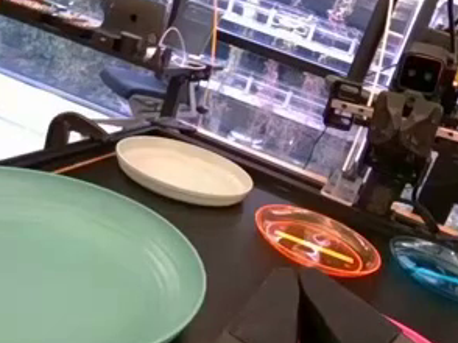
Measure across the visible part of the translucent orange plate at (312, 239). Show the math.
Actual size ≈ 15.4 cm
Opposite edges: (255, 217), (378, 266)
Size in pixels = √((378 − 255)² + (266 − 217)²) = 132 px
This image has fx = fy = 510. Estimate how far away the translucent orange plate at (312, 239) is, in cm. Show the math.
Depth = focal length × actual size / size in pixels = 510 × 15.4 / 132 = 59.5 cm
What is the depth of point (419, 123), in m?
0.537
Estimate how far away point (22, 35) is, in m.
3.183
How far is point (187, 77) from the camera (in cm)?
211.1
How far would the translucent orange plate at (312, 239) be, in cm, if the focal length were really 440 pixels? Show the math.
Depth = focal length × actual size / size in pixels = 440 × 15.4 / 132 = 51.3 cm
